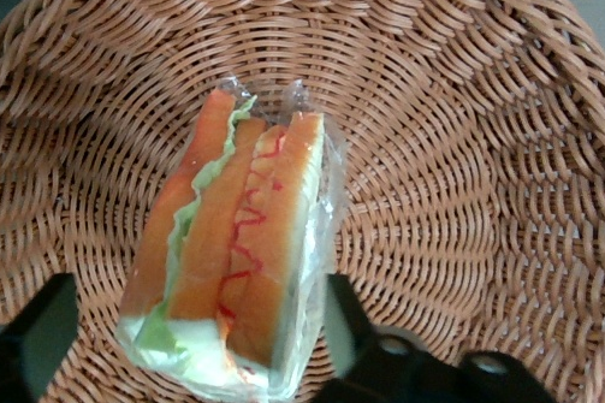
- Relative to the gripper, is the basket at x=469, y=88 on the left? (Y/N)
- N
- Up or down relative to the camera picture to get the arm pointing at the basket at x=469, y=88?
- up
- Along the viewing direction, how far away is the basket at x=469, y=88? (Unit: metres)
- about 0.214 m
